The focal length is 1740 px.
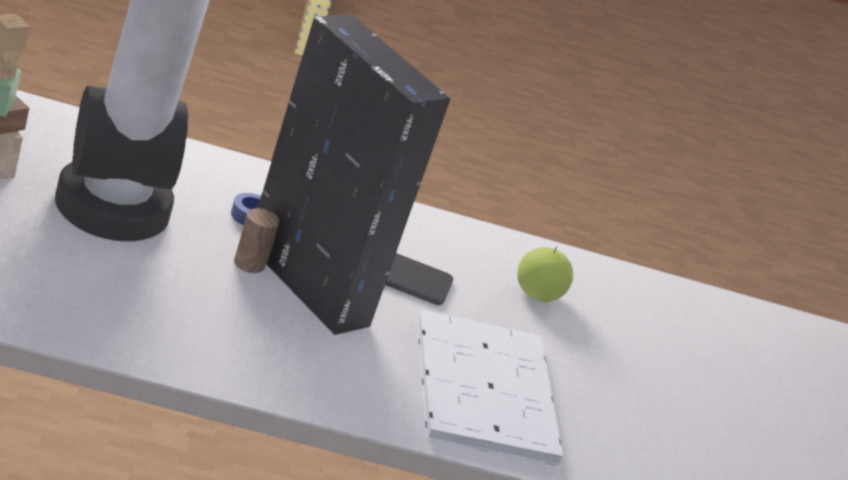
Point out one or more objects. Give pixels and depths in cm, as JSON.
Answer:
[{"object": "box", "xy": [348, 169], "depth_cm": 193.8}, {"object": "block", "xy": [13, 32], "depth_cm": 195.8}]

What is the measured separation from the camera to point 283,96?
13.273 feet

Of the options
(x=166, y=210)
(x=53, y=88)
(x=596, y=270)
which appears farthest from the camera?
(x=53, y=88)

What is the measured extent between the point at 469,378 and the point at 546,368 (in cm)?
11.2

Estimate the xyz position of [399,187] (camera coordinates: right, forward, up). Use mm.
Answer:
(-27, 1913, 58)

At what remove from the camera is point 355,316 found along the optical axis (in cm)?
200.5

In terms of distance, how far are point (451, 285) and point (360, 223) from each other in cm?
25.5

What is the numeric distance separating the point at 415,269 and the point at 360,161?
272 mm

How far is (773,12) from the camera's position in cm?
546.7

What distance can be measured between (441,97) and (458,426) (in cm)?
35.8

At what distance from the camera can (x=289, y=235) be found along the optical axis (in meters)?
2.04

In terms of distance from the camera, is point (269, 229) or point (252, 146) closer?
point (269, 229)

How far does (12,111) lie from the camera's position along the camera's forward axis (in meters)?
2.03

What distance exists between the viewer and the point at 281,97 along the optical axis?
4039 millimetres

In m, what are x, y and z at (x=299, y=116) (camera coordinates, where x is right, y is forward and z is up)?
(-0.142, 1.990, 0.141)

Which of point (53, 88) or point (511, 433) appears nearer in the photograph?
point (511, 433)

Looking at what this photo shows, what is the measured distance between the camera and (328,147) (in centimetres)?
195.9

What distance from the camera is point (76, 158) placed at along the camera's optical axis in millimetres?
2010
